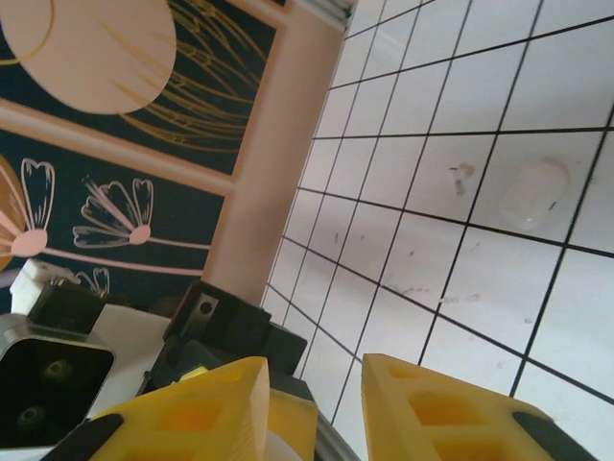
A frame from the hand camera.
### Depth reading at the point at (332,189) (inches)?
25.2 inches

### Which lies at the greater depth: the point at (49,281) or the point at (257,332)?
The point at (257,332)

### Which is the more faraway one, the point at (299,405) or the point at (166,299)?
The point at (166,299)

### What's the camera depth reading for the point at (239,439) (inches)?
2.4 inches

### Depth of the point at (332,416) from the viewer (inches)?
19.8 inches

### Next, the distance between the point at (166,299) and the point at (332,189). Use inches.
15.5 inches

